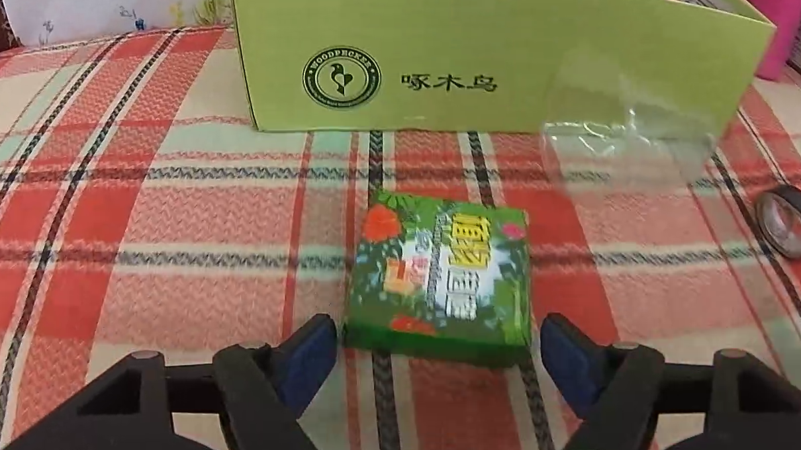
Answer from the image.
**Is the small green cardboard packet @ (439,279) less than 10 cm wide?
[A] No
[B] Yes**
B

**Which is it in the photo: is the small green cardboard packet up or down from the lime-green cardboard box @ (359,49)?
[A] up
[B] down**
B

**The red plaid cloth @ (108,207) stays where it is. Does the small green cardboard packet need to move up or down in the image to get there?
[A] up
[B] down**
A

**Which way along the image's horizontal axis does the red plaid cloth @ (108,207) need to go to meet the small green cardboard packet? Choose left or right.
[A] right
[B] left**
A

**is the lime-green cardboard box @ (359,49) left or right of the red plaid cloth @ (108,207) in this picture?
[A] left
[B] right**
B

